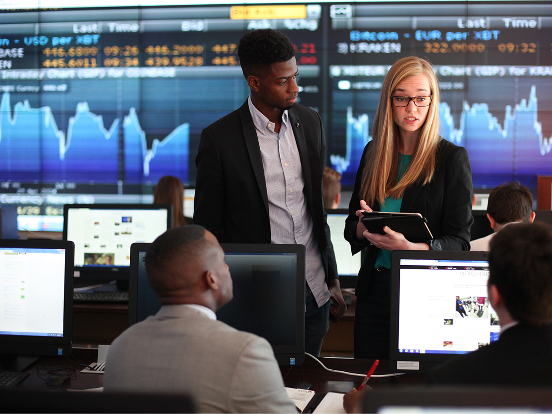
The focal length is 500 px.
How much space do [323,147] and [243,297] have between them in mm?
779

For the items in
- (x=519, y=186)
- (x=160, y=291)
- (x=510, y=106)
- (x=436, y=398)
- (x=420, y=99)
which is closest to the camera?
(x=436, y=398)

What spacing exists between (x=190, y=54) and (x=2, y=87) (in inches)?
87.8

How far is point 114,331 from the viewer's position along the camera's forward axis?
9.47ft

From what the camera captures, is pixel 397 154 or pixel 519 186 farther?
pixel 519 186

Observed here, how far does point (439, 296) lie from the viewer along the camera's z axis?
4.72 ft

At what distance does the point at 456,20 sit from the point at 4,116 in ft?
16.5

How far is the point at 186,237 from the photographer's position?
1143 mm

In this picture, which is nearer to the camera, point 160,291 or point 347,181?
point 160,291

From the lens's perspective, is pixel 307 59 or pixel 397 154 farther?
pixel 307 59

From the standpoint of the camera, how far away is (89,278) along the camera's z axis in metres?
3.06

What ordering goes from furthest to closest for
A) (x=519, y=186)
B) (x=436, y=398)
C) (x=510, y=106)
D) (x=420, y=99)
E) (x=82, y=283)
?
(x=510, y=106) → (x=82, y=283) → (x=519, y=186) → (x=420, y=99) → (x=436, y=398)

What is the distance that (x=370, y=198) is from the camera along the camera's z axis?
180 centimetres

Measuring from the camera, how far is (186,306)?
1083 millimetres

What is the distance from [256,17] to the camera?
5291 mm

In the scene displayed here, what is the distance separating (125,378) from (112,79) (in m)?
5.05

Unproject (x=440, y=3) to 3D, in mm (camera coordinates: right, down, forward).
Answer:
(1657, -2050, 5031)

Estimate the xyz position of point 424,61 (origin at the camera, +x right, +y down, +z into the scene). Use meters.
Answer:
(0.53, -0.52, 1.80)

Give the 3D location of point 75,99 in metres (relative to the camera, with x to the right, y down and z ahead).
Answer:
(-2.21, -1.19, 5.60)

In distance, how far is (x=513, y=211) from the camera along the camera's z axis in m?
2.55

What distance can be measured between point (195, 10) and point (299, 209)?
4141 millimetres

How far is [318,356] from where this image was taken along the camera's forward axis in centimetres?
182

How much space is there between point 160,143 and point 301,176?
12.9 ft
